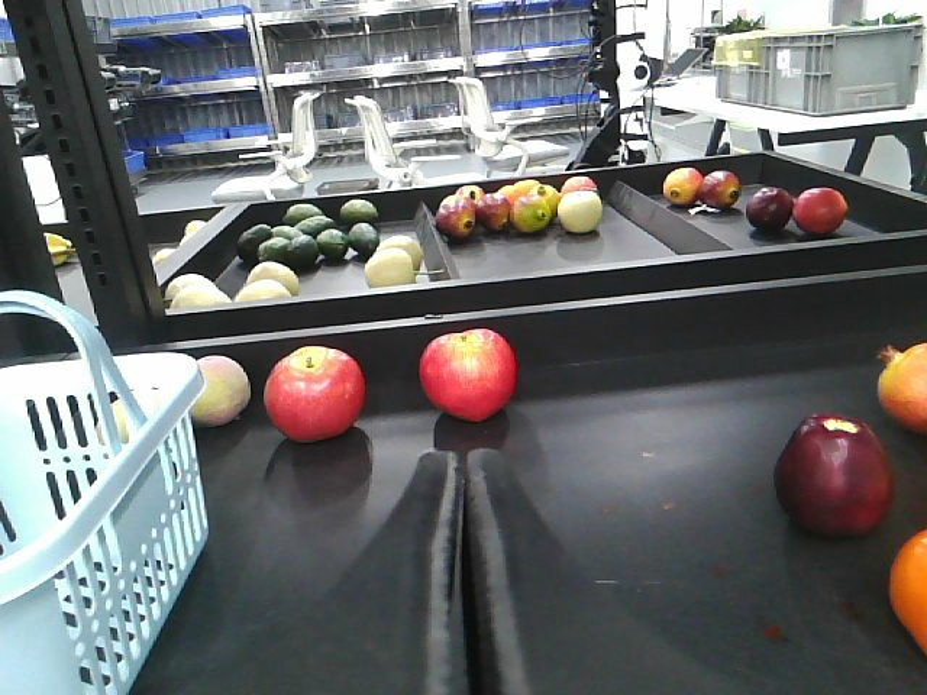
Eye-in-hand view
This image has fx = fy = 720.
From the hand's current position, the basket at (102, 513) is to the left.
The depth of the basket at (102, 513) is 15.1 in.
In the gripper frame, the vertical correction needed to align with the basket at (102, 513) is 6.3 in down.
